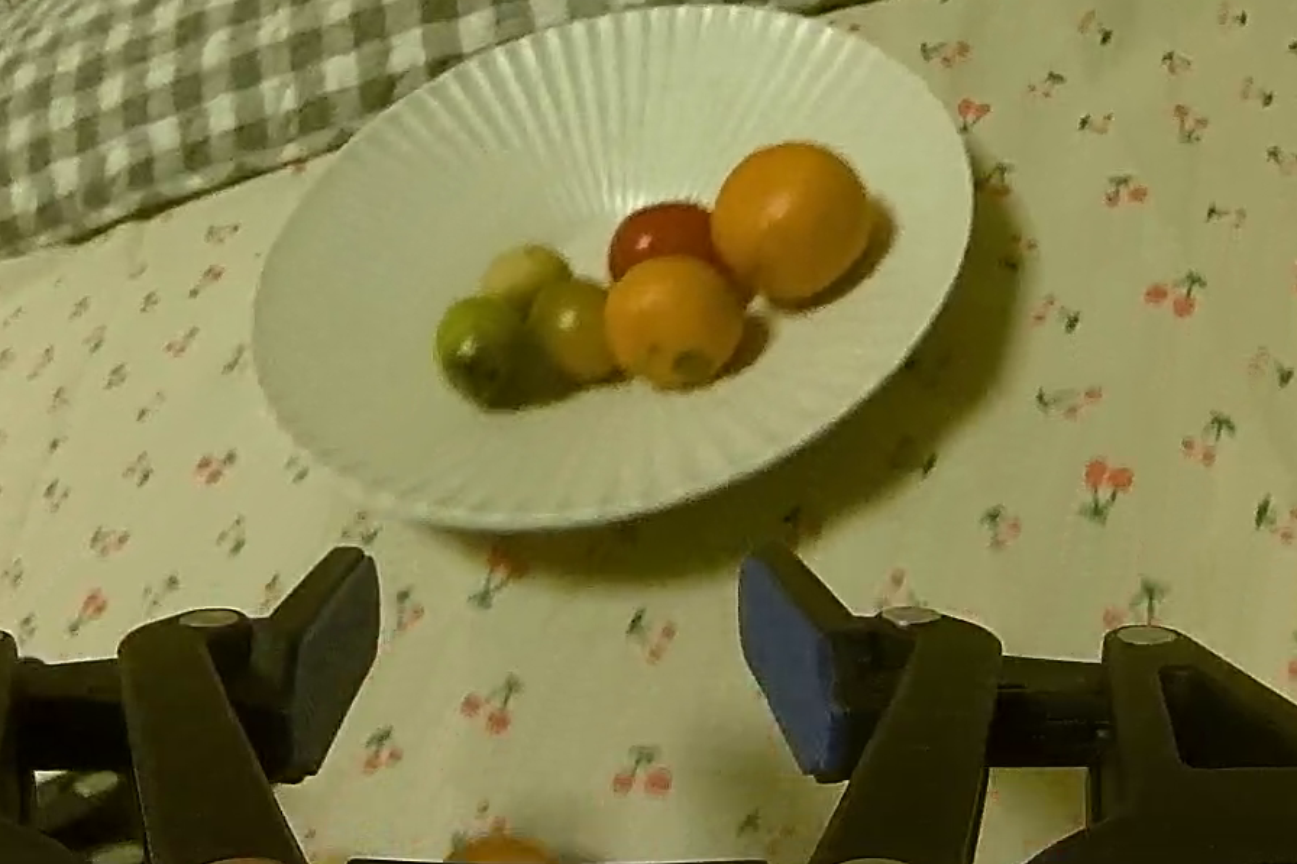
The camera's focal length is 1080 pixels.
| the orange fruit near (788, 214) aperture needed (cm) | 4 |
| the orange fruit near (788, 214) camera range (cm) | 27 |
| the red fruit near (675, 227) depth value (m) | 0.29 |
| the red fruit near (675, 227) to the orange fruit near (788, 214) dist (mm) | 37 |
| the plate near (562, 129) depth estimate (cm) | 37 |
